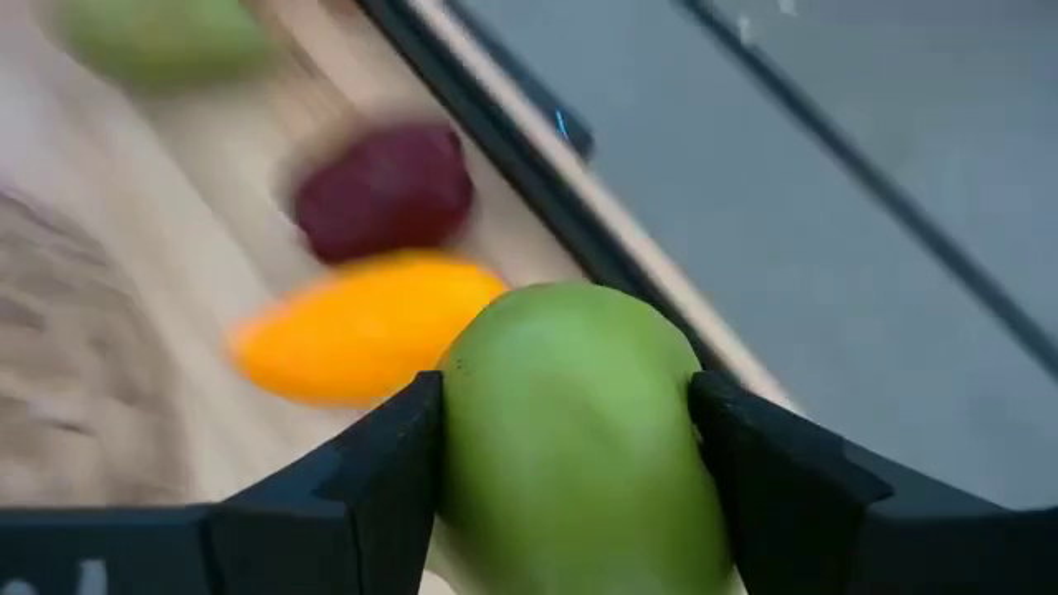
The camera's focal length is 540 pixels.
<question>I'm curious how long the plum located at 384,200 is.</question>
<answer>It measures roughly 0.075 m.</answer>
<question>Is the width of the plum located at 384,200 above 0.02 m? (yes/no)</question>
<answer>yes</answer>
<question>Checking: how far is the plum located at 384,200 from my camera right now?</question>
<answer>I'd estimate 0.218 m.</answer>
